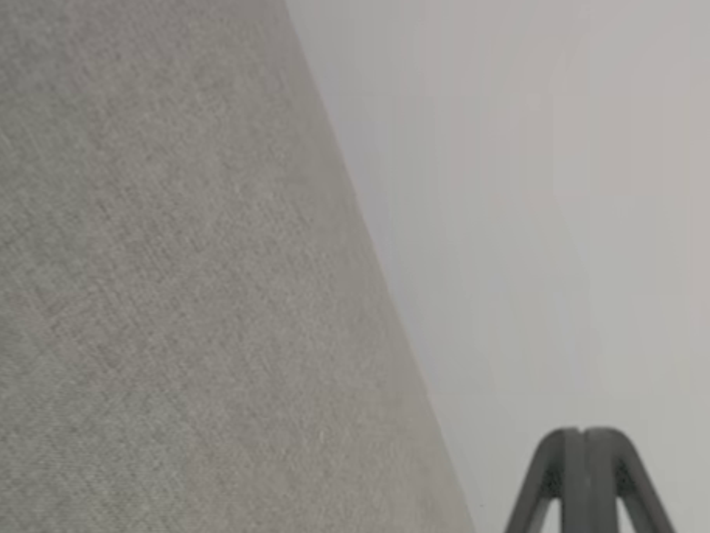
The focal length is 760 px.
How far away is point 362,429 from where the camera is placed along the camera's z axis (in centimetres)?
36.8

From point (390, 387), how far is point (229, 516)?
0.157m

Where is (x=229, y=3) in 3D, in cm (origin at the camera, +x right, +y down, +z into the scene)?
(-4.8, -10.6, 34.7)

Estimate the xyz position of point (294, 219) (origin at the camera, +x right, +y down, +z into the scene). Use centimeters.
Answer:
(-2.4, -1.9, 35.3)

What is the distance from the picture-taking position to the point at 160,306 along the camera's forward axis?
0.258 meters

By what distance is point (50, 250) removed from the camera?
0.226 metres

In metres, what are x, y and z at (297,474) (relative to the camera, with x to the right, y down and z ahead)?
(-0.022, 0.080, 0.307)

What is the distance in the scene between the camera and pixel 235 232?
30.6 cm

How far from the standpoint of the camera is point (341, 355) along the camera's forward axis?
36.3cm

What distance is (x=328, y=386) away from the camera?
1.130 feet

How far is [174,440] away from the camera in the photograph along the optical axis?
9.81 inches

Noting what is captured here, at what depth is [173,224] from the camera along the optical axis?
0.899 ft

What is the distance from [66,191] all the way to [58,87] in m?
0.030

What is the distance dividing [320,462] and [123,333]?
114 millimetres

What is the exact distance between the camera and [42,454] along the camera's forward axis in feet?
0.684

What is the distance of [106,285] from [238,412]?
66 mm

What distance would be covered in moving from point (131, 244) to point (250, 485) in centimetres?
9.0
